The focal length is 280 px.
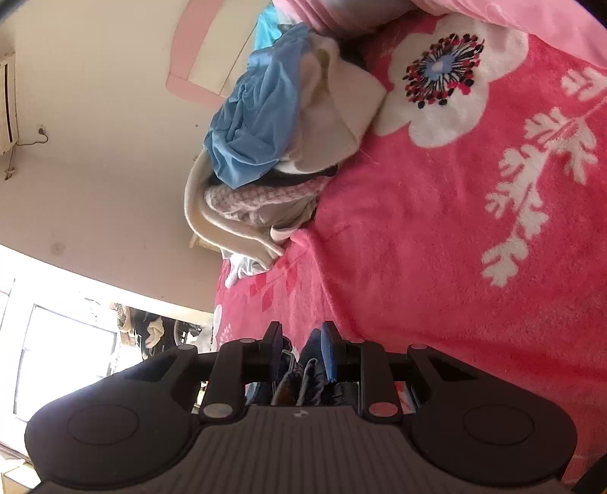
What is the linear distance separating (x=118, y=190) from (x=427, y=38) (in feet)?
6.506

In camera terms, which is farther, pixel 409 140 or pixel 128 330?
pixel 128 330

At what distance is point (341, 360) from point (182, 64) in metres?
1.449

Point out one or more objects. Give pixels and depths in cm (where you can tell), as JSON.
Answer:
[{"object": "jeans", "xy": [300, 380]}, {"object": "light blue garment", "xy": [258, 122], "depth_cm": 32.4}, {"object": "pink-framed headboard", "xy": [197, 57], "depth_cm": 98.4}, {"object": "pink knit", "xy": [266, 198], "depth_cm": 37.2}]

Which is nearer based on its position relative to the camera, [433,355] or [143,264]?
[433,355]

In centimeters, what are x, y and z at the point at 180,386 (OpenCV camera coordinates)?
(-3.3, 3.4, 6.6)

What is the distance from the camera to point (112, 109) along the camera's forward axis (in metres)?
1.187

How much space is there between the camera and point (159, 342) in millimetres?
1774

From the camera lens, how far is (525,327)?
0.381ft

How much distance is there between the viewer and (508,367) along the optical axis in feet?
0.387

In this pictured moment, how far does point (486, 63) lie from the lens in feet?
0.549

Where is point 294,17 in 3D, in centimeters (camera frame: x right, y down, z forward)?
(-1.3, -42.7, 36.3)

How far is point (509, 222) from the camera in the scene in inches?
5.55

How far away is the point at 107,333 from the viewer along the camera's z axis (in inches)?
98.15

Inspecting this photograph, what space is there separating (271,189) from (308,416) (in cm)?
33.8

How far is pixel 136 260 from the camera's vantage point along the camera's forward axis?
151.1 cm

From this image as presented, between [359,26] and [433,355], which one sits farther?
[359,26]

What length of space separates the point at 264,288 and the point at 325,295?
0.715ft
